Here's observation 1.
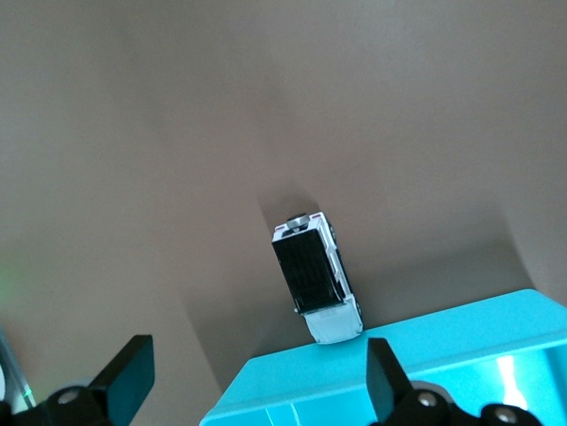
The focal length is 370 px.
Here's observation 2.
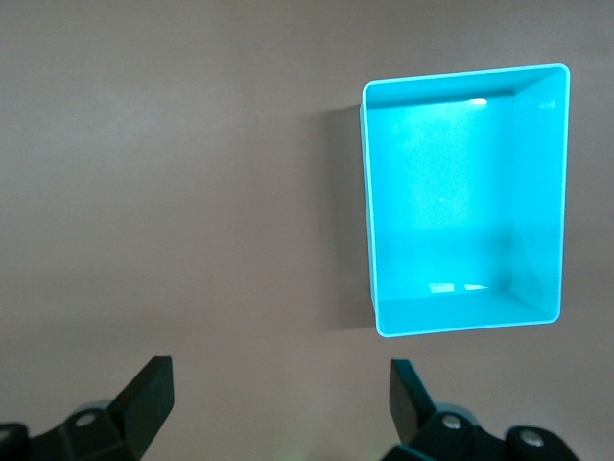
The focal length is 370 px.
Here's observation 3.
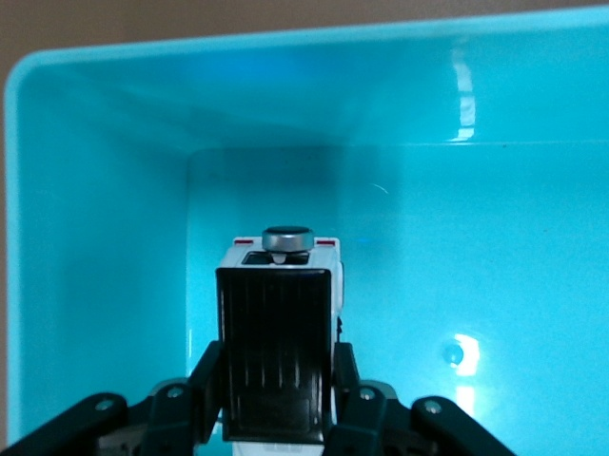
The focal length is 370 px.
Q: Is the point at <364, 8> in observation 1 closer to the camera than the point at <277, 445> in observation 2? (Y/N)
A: Y
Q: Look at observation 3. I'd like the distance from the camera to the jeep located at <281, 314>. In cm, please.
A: approx. 13.9 centimetres
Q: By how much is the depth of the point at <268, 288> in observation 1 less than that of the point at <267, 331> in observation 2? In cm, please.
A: 21.3 centimetres
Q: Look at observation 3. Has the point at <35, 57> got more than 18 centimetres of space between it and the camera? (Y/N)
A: N
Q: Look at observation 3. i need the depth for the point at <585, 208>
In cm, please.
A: approx. 17.7 centimetres
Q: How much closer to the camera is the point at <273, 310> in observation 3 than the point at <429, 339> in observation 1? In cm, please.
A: 16.6 centimetres
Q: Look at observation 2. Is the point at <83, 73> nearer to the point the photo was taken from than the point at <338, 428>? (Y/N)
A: Y
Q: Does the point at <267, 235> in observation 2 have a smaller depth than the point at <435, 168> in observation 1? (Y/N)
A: N
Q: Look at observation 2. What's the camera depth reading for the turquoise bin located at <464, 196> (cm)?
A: approx. 55.1 centimetres
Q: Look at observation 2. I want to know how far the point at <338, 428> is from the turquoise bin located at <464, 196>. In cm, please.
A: approx. 43.3 centimetres
